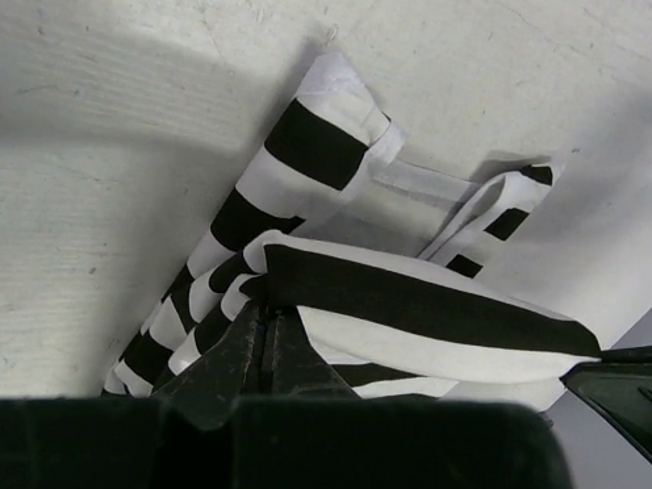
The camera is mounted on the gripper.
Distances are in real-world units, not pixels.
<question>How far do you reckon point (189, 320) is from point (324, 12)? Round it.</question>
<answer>12 centimeters</answer>
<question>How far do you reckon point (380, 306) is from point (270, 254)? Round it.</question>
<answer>4 centimeters</answer>
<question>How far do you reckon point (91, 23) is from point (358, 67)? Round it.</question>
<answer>9 centimeters</answer>
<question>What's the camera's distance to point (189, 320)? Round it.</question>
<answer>19 centimeters</answer>
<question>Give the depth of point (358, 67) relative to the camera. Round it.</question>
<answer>19 centimeters</answer>
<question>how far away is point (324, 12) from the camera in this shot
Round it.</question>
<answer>17 centimeters</answer>
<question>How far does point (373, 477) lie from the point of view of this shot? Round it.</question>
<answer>3 centimeters</answer>
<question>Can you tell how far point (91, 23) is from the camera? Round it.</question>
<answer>13 centimeters</answer>
